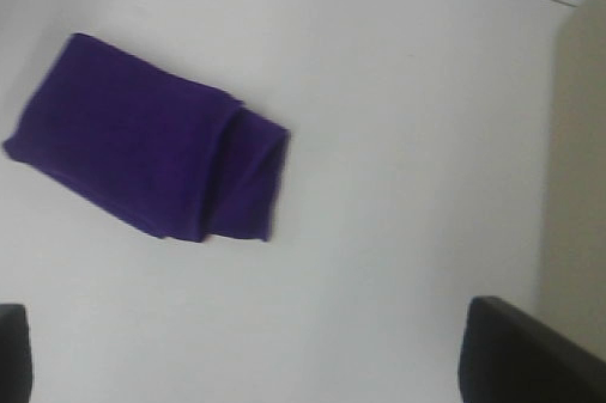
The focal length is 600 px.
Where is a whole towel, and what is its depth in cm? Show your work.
Location: (147, 140)
Endpoints: (41, 84), (273, 210)
Span in pixels = sqrt((273 - 41)**2 + (210 - 84)**2) = 264 px
Real span ~ 20.3 cm
Depth = focal length * real span / span in pixels = 600 * 20.3 / 264 = 46.1 cm
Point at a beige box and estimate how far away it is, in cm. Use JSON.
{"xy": [586, 138], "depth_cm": 40.8}
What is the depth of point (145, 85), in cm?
46.1
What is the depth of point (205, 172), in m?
0.45
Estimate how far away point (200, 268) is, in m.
0.46
